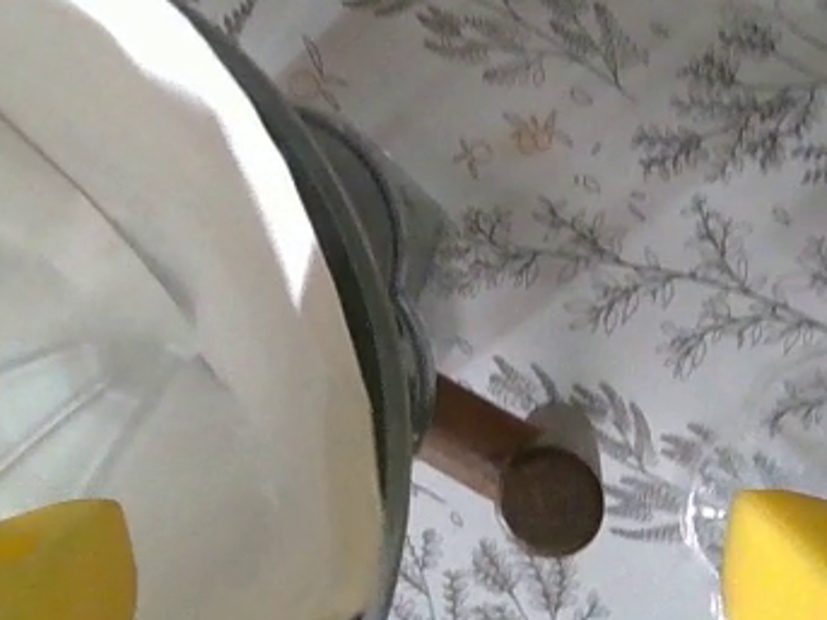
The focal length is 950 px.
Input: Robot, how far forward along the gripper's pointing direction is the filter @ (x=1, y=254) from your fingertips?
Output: 1.7 in.
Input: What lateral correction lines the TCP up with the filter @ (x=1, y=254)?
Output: Left by 2.3 in.
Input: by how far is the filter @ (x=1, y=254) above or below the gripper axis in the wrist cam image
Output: Up by 0.3 in.
